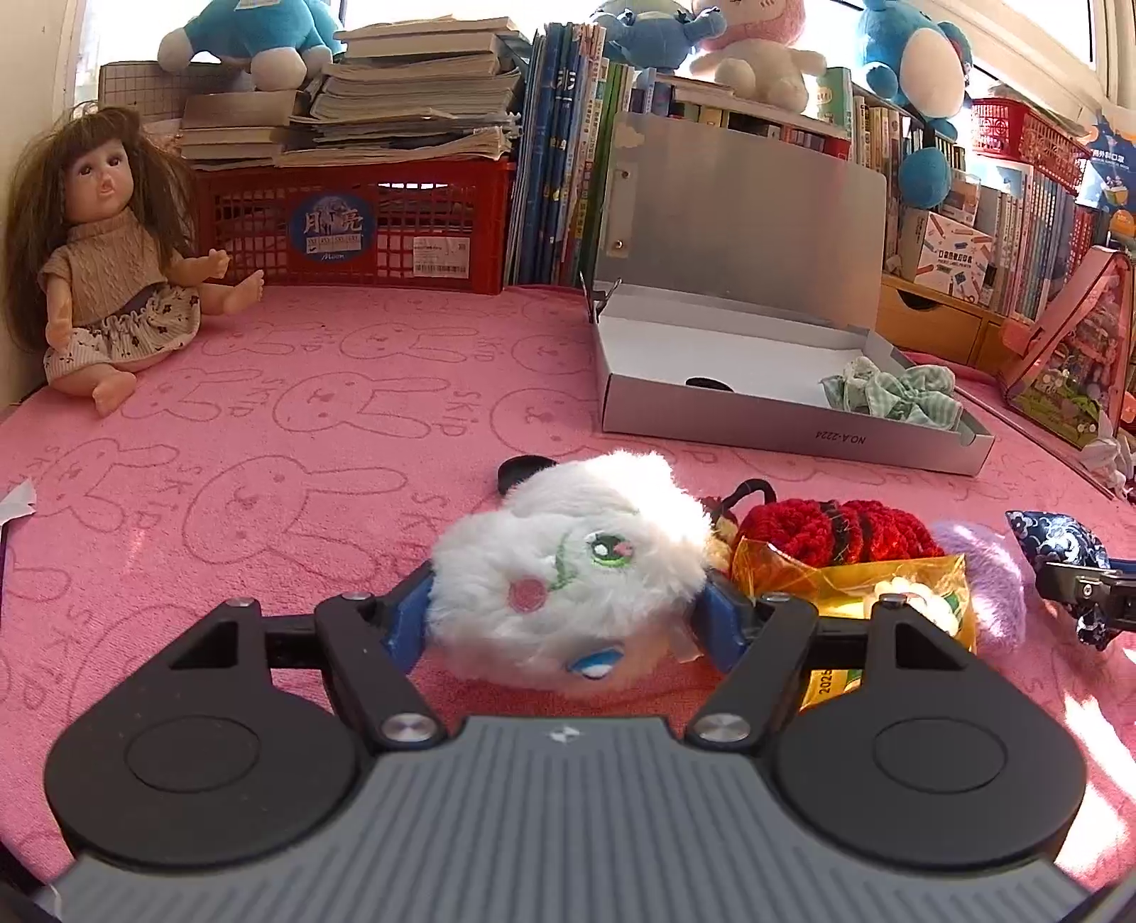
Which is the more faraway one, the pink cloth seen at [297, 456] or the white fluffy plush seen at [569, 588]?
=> The pink cloth
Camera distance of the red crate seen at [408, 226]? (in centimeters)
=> 48.4 cm
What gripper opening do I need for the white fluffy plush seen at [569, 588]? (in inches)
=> 2.7 in
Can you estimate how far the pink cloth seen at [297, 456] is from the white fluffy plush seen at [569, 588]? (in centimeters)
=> 18.5 cm
